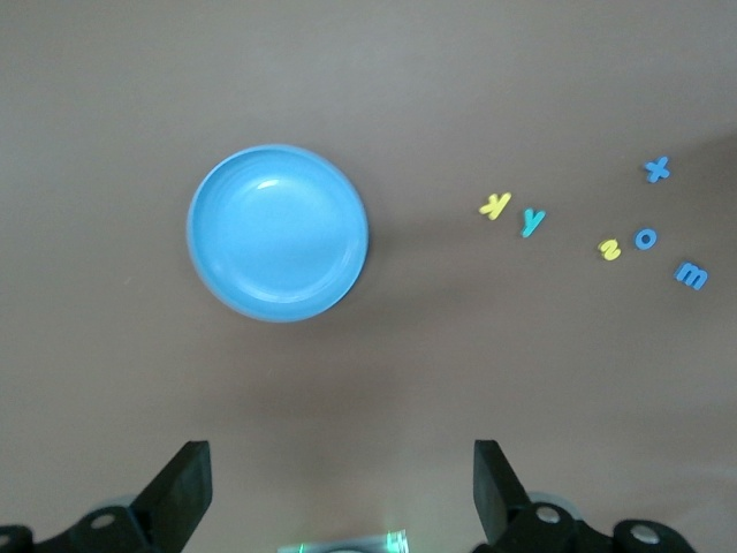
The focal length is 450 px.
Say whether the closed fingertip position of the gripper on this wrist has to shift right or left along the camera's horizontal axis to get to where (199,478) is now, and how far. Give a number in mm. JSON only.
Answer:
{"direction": "left", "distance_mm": 45}

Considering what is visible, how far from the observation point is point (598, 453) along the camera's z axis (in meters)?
0.62

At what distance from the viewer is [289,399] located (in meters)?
0.58

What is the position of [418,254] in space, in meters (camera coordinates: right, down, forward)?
(0.055, -0.033, 0.531)

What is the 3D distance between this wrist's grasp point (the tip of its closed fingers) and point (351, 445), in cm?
47.0

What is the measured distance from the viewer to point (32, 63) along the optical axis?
458 millimetres

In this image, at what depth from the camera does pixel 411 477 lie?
2.048 ft

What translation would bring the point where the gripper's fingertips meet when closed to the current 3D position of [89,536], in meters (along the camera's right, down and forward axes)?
(-0.052, -0.006, -0.066)

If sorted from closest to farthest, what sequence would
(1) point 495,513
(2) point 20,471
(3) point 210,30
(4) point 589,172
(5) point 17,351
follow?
(1) point 495,513 → (3) point 210,30 → (4) point 589,172 → (5) point 17,351 → (2) point 20,471

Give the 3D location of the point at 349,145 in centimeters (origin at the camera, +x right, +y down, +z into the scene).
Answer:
(-2.5, -15.0, 49.2)

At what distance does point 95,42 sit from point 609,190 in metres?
0.58

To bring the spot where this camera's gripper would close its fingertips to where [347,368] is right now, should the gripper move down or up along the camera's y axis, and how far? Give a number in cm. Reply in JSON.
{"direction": "down", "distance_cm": 4.8}

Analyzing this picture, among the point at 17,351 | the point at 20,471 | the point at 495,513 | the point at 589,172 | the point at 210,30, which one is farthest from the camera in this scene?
the point at 20,471

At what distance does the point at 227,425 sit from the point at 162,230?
266 millimetres

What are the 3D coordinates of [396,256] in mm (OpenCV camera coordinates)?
(29, -30, 531)

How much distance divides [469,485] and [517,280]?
0.31 m

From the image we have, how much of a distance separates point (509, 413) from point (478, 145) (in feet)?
1.15

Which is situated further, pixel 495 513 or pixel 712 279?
pixel 712 279

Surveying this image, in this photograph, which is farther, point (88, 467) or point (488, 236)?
point (88, 467)

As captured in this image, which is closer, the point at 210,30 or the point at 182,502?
the point at 182,502

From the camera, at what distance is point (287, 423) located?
1.944 ft

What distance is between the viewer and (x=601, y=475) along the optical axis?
0.64m

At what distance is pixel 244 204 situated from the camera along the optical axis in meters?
0.50

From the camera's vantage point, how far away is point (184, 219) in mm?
510

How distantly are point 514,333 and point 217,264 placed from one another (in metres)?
0.37

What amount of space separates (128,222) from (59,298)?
0.437ft

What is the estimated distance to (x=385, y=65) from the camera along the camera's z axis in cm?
47.0
